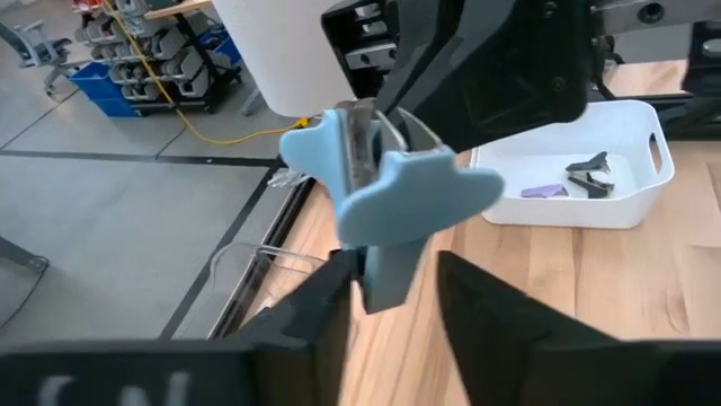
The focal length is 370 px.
the staple remover @ [377, 186] z-depth:
8 cm
d(the staple remover @ [377, 186], the point at [171, 275]):
202 cm
distance camera to the point at [628, 77]:
56 cm
shallower of the point at [566, 84] and the point at [41, 293]:
The point at [566, 84]
the point at [249, 141] depth:
242 cm
